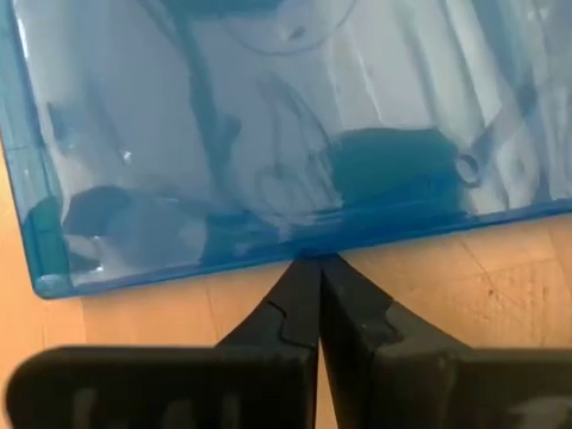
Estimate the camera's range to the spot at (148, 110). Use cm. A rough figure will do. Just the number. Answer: 12
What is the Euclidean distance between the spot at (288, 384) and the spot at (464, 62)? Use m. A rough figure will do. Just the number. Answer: 0.12
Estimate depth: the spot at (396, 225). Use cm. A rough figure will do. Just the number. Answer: 12
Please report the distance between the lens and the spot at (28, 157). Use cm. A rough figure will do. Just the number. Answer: 13
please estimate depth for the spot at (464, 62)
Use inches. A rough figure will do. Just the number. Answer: 5
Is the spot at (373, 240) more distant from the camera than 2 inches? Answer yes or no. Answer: Yes
